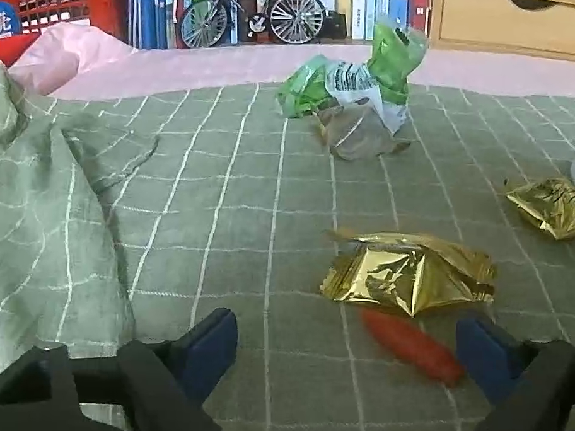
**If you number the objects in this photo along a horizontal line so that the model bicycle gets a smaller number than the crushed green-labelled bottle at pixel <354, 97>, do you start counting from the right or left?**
left

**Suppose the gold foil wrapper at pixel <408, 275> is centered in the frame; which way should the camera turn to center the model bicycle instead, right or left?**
left

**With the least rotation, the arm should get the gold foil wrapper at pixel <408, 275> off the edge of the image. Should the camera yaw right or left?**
left

